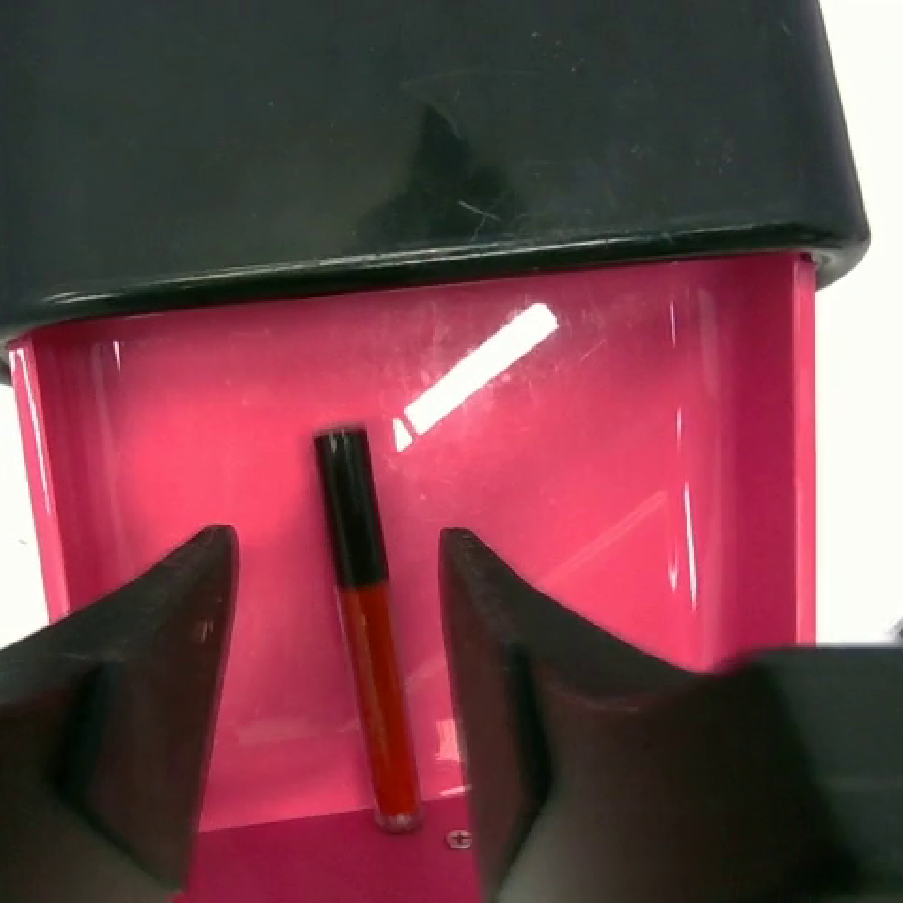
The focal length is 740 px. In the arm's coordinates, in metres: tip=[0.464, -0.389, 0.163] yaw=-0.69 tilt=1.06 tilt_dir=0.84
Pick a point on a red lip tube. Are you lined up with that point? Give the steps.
Red lip tube: at (345, 459)
Where the gripper would land if it went straight down: (332, 550)
Offset right in the image ≈ 0.002 m
Offset up in the image ≈ 0.021 m
Image right, in the arm's axes = (cos(yaw), sin(yaw)) = (cos(-0.69), sin(-0.69)) = (0.771, -0.637)
Image up, in the arm's axes = (-sin(yaw), cos(yaw)) = (0.637, 0.771)
Move = offset right × image right + offset up × image up = 0.002 × (0.771, -0.637) + 0.021 × (0.637, 0.771) = (0.015, 0.015) m
Goal = tip + move = (0.464, -0.389) + (0.015, 0.015) = (0.479, -0.374) m
Length of the move = √(0.015² + 0.015²) = 0.021 m
Lined up (within 0.02 m)? 0.021 ≥ 0.02, so no
